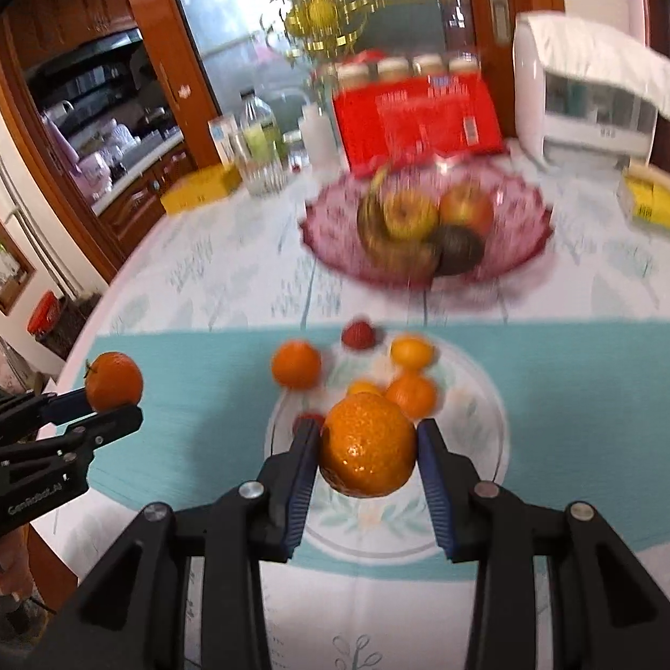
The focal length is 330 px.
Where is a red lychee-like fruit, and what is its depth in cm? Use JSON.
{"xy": [360, 332], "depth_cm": 29.1}
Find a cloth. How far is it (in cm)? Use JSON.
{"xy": [581, 410], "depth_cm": 23.4}
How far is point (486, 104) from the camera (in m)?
0.434
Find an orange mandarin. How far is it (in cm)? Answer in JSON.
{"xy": [297, 365], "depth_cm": 27.6}
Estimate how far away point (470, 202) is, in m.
0.316
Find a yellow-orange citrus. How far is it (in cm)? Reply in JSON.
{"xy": [412, 351], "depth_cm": 27.1}
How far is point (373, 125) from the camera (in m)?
0.447
